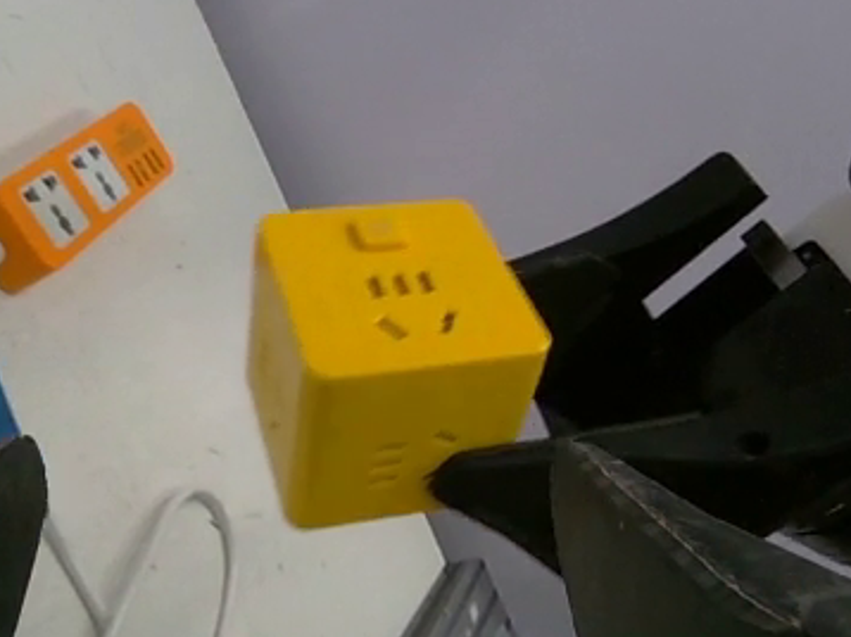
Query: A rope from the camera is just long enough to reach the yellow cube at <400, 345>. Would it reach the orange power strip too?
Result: No.
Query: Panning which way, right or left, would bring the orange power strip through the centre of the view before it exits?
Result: Left.
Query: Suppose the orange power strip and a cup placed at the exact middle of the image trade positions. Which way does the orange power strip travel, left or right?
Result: Right.
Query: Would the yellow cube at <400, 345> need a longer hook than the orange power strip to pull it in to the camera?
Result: No.
